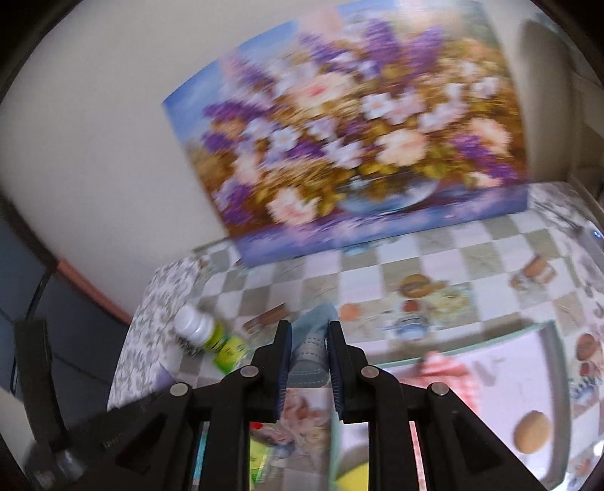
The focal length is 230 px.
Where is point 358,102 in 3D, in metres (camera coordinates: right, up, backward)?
(0.073, 0.230, -0.260)

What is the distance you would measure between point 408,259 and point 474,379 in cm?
20.9

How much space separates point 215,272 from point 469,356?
21.02 inches

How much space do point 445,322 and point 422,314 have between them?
0.034 m

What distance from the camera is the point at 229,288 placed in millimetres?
476

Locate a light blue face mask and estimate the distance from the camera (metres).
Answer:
(312,348), 0.104 metres

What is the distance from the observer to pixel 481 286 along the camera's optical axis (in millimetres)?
256

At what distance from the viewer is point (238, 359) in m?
0.331

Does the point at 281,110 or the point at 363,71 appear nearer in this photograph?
the point at 363,71

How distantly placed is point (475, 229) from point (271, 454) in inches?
18.33

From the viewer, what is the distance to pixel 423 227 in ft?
1.149

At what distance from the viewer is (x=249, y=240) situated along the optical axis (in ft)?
1.448

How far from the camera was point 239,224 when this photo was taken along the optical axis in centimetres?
42.4

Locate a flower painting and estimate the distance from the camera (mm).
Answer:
(359, 144), 298 mm

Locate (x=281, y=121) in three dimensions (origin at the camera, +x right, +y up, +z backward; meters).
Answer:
(-0.036, 0.217, -0.297)

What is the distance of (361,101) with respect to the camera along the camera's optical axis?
258mm

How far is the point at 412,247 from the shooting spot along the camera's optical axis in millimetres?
346

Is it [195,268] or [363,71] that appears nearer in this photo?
[363,71]

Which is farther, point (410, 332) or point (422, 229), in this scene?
point (422, 229)
